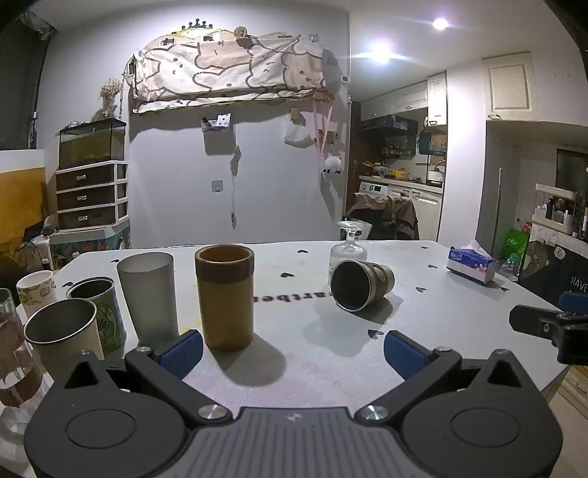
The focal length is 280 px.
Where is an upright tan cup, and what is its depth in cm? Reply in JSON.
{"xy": [224, 296], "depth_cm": 31.0}
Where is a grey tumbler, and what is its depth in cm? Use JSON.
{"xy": [148, 296], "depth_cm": 30.0}
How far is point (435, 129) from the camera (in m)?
2.087
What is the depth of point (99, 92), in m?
0.925
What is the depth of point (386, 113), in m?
2.696
